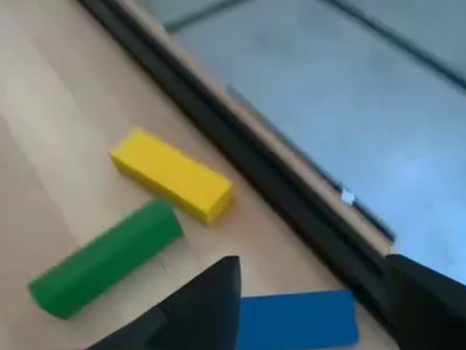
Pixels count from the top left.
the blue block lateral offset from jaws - 3 millimetres left.
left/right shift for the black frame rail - 5 millimetres left.
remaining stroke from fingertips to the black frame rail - 121 millimetres.
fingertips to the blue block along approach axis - 60 millimetres.
